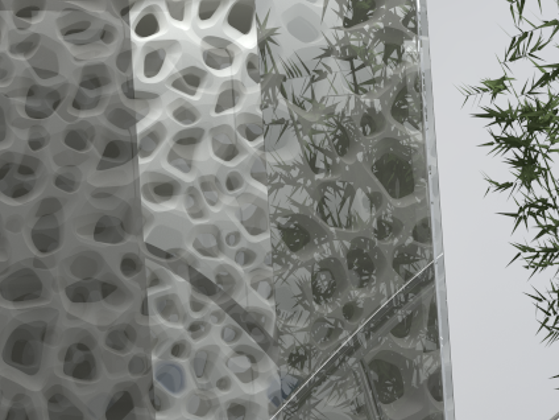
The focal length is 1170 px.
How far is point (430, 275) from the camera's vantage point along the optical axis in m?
1.81

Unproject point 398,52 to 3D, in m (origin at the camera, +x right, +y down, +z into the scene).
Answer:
(0.18, -0.24, 1.83)

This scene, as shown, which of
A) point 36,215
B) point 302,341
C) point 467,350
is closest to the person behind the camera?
point 36,215

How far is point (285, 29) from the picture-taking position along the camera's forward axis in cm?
177

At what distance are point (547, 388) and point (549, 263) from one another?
418 cm

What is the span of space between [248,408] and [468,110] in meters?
8.25

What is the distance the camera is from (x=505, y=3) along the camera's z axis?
9914mm

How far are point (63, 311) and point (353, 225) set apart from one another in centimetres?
46

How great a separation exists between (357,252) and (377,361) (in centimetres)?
17

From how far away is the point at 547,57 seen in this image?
32.8ft

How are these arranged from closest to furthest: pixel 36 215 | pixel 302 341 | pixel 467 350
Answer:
pixel 36 215
pixel 302 341
pixel 467 350

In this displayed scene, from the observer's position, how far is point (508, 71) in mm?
9862

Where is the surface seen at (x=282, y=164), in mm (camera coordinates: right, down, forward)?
(5, -67, 1748)

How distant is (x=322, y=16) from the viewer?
1.79 metres

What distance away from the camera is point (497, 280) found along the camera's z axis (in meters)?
9.66

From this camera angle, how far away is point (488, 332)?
958 cm

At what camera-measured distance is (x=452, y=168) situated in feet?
31.6

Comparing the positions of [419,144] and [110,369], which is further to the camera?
[419,144]

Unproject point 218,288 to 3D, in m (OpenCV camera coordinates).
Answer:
(-0.09, 0.11, 1.70)

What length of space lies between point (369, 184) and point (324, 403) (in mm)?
338

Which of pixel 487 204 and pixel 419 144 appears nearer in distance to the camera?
pixel 419 144

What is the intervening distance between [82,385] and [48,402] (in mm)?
53

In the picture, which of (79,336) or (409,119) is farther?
(409,119)
